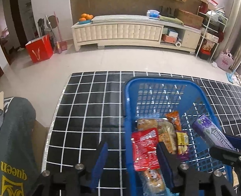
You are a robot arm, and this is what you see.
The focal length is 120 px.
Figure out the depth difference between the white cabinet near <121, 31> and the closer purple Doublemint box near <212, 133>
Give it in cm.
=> That's about 122 cm.
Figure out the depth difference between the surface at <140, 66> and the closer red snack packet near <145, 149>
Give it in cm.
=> That's about 101 cm.
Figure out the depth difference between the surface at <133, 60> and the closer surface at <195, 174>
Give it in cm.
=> That's about 125 cm.
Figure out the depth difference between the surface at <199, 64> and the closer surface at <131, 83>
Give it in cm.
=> That's about 111 cm.
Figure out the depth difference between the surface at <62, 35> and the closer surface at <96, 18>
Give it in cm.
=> That's about 36 cm.
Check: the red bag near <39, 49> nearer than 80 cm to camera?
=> nope
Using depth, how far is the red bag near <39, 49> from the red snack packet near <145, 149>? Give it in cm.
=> Somewhere around 184 cm.
